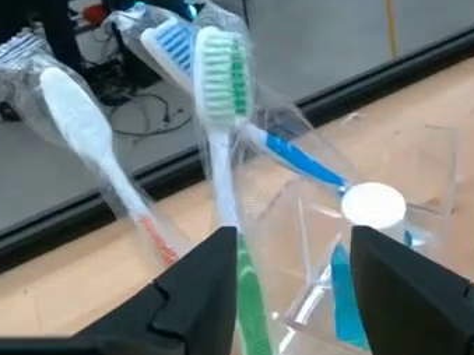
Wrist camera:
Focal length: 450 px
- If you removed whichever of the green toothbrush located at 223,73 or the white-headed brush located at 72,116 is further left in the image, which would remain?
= the green toothbrush
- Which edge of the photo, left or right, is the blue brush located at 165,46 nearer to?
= left
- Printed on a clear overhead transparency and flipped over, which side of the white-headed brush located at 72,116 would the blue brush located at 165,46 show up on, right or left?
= left
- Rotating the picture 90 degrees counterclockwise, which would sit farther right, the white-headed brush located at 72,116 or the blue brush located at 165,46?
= the white-headed brush
